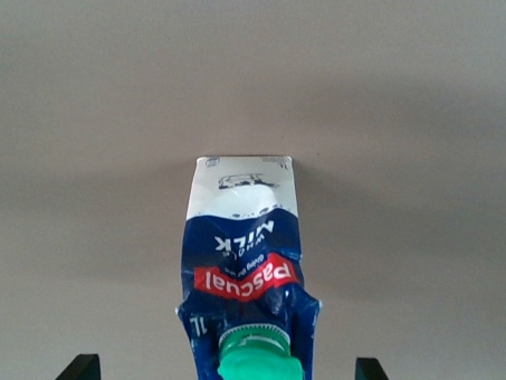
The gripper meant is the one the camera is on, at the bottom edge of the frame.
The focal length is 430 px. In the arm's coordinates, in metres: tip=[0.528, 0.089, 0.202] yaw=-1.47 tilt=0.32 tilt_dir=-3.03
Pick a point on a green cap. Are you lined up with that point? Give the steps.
Green cap: pixel (259, 366)
Where the gripper would land: (233, 342)
Error right in the picture ~ 0.010 m
Error up in the picture ~ -0.009 m
Picture right, in the arm's axes = (cos(yaw), sin(yaw)) = (cos(-1.47), sin(-1.47)) = (0.101, -0.995)
Picture up, in the arm's axes = (-sin(yaw), cos(yaw)) = (0.995, 0.101)
Move = error right * picture right + error up * picture up = 0.010 * (0.101, -0.995) + (-0.009) * (0.995, 0.101) = (-0.008, -0.011) m
Target = tip + move = (0.528, 0.089) + (-0.008, -0.011) = (0.520, 0.078) m
Distance to move = sqrt((-0.008)**2 + (-0.011)**2) = 0.014 m
Lined up (within 0.02 m)? 0.014 < 0.02, so yes
